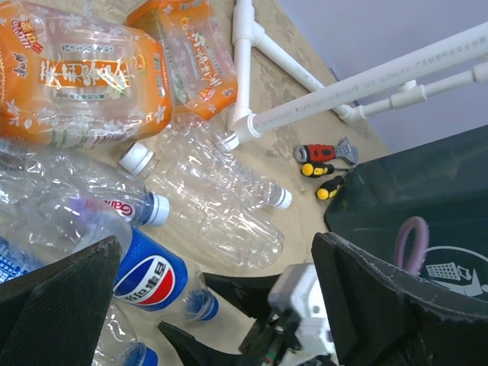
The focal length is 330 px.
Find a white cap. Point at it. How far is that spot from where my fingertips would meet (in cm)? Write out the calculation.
Where the fingertips would meet: pixel (222, 239), depth ≈ 14.8 cm
White cap: pixel (157, 220), depth ≈ 32.4 cm
Ahead = object depth − fingertip depth = 32.4 − 14.8 = 17.6 cm
Right of the fingertips ≈ -7.3 cm
Down from the fingertips ≈ 1.1 cm
Distance = √(ahead² + right² + down²) = √(17.6² + (-7.3)² + 1.1²) = 19.1 cm
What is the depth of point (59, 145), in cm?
26.9
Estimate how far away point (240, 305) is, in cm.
33.4
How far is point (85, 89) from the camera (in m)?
0.277
